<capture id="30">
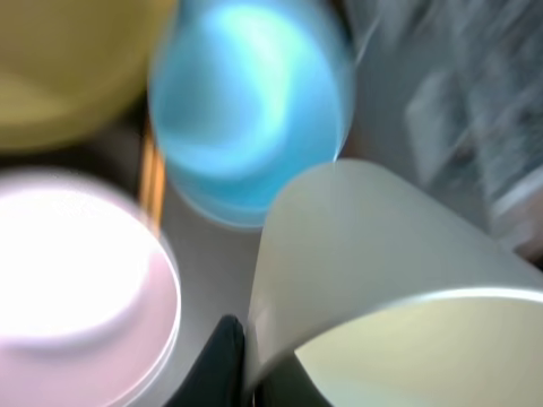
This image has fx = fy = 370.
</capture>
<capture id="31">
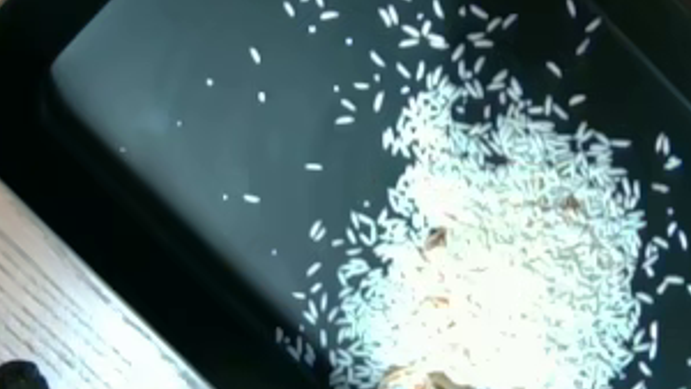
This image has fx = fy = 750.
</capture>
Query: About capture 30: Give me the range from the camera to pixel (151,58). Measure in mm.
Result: 224 mm, roughly.
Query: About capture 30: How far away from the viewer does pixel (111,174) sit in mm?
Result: Its depth is about 221 mm.
